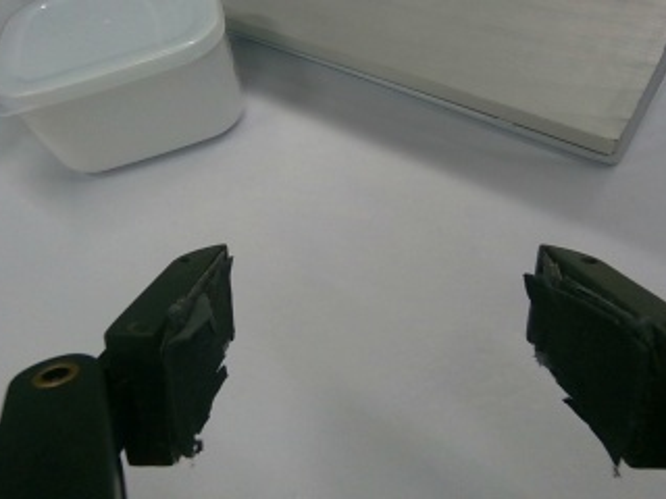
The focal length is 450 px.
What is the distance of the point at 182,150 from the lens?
0.276 meters

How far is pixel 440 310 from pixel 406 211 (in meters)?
0.057

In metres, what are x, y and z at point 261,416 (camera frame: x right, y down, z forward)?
(-0.028, 0.066, 0.180)

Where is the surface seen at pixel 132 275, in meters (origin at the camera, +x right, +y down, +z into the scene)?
(-0.101, 0.013, 0.229)

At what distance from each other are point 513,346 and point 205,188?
17.9cm

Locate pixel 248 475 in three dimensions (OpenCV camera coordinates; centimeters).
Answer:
(-3.1, 8.4, 16.8)

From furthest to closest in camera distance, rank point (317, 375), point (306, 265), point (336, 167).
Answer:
1. point (336, 167)
2. point (306, 265)
3. point (317, 375)

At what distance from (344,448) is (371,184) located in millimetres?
131

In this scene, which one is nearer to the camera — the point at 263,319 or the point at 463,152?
the point at 263,319

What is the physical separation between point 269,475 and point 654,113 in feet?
0.862

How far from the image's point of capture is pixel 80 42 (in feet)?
0.792

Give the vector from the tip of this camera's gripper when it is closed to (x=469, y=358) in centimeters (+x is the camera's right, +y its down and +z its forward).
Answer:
(4.4, 3.8, 6.9)

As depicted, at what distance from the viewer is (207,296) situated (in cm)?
8.3

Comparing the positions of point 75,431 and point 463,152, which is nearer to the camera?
point 75,431

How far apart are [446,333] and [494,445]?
0.046 m

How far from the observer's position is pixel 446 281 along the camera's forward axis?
0.202 m

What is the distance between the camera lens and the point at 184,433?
2.81 inches

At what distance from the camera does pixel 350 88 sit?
288 mm

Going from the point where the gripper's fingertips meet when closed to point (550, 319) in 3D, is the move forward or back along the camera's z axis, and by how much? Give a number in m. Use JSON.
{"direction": "back", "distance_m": 0.022}

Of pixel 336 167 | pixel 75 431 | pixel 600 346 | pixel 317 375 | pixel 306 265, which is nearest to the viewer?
pixel 75 431

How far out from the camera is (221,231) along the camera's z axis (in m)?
0.236

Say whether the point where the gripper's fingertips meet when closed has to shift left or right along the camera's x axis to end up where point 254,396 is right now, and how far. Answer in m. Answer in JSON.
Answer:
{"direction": "left", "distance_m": 0.043}

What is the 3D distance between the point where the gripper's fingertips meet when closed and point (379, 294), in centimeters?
9.3

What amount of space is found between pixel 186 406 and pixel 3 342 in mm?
198

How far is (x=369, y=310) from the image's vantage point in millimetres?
199

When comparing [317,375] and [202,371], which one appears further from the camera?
[317,375]

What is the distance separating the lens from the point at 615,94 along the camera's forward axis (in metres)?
0.232
